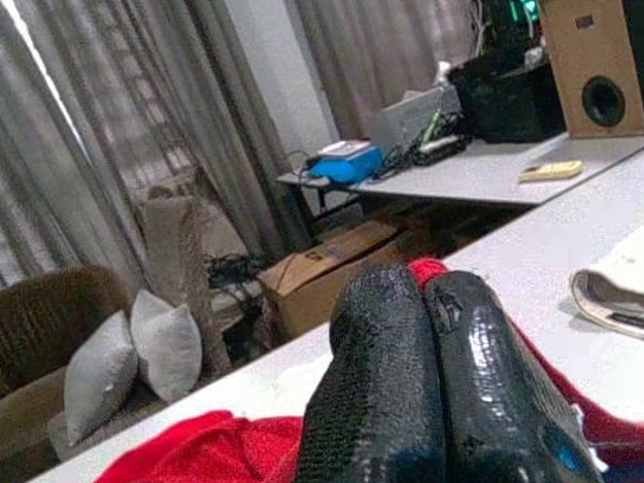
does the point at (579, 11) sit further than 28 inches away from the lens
Yes.
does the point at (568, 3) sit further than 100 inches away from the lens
No.
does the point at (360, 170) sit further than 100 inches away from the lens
No.
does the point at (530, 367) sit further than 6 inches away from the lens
No.
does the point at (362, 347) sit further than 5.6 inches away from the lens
No.
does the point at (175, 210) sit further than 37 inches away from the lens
Yes.
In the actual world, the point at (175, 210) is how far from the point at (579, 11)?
Roughly 40.0 inches.
